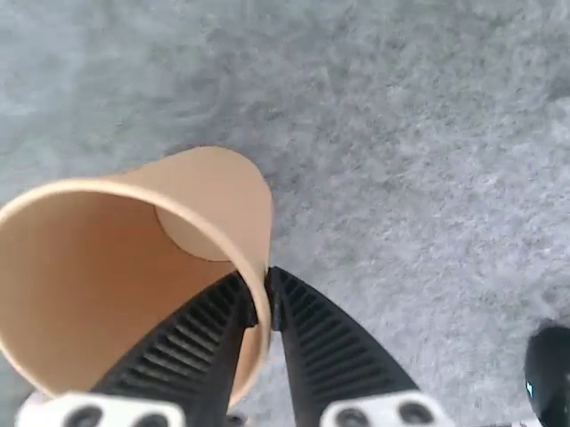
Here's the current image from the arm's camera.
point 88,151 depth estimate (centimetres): 18.2
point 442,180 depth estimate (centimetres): 19.7
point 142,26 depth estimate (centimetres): 16.5
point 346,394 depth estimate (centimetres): 8.1
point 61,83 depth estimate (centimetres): 17.1
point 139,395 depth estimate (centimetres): 7.9
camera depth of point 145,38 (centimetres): 16.7
